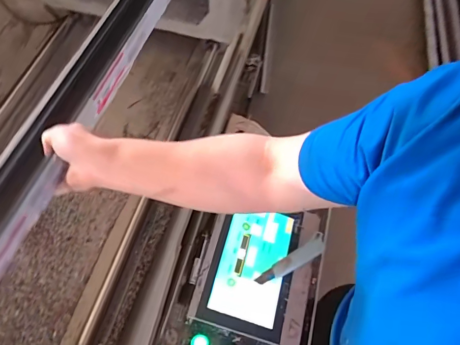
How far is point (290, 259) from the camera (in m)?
0.739
